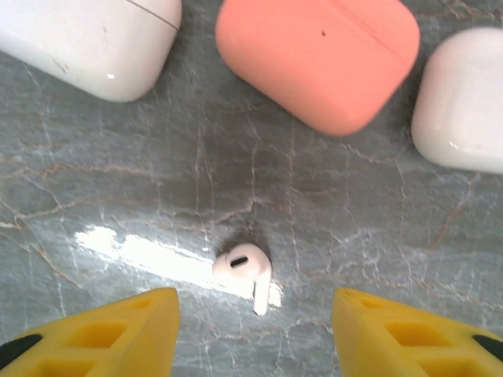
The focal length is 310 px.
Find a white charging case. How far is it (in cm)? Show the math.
Pixel: (458, 113)
Endpoints: (457, 33), (457, 168)
Size in the image = 168 − 33 = 135 px
Real size ≈ 4.4 cm
Depth = focal length × real size / size in the image = 310 × 4.4 / 135 = 10.1 cm
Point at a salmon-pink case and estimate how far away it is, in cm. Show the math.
Pixel: (331, 59)
Endpoints: (229, 67), (411, 67)
Size in the image = 411 − 229 = 182 px
Real size ≈ 5.6 cm
Depth = focal length × real size / size in the image = 310 × 5.6 / 182 = 9.5 cm
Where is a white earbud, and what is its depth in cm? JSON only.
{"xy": [245, 263], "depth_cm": 12.0}
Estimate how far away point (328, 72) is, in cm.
9.2
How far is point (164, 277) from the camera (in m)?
0.129
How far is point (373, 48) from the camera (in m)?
0.090
